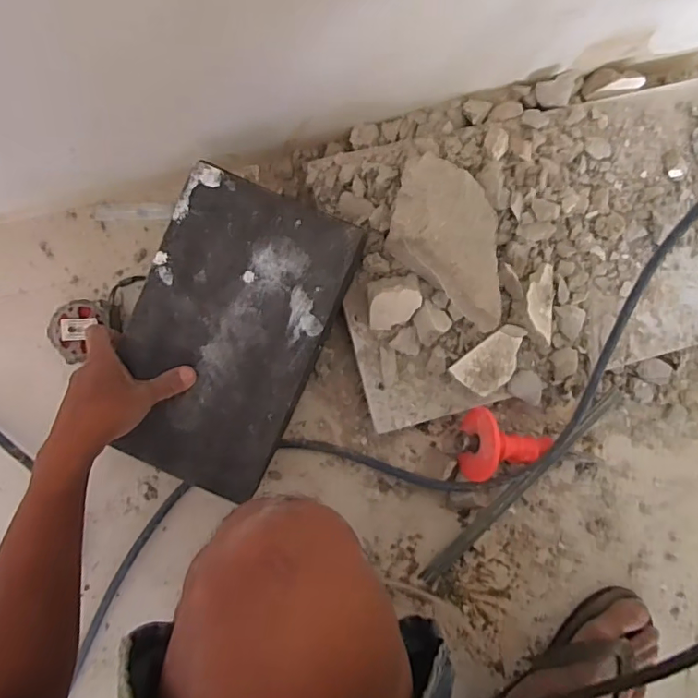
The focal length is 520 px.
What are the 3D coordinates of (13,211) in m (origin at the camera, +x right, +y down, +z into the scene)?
(-0.359, -0.147, 0.555)

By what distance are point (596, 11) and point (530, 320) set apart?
0.965ft

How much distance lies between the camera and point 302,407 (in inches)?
22.92

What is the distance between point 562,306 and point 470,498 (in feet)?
0.749

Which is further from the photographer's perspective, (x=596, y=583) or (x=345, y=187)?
(x=596, y=583)

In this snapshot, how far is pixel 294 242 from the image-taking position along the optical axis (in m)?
0.484

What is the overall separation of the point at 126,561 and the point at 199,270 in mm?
318

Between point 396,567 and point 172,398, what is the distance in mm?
309

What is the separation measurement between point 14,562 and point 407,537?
14.80 inches

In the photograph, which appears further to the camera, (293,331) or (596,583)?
(596,583)

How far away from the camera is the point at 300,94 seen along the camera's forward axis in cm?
49.2

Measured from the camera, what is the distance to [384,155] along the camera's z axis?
20.75 inches

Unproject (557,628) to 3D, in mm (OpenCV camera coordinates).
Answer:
(237, 318, 589)

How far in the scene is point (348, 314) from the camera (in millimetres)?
550

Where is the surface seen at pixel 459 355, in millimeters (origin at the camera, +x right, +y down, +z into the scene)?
(118, 6, 554)

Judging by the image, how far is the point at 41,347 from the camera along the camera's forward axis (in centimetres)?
57.0

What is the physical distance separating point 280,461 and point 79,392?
221 mm

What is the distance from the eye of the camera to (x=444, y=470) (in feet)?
1.867

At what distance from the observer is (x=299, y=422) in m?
0.583

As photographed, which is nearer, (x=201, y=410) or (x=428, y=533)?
(x=201, y=410)

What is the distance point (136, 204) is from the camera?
57.8 centimetres
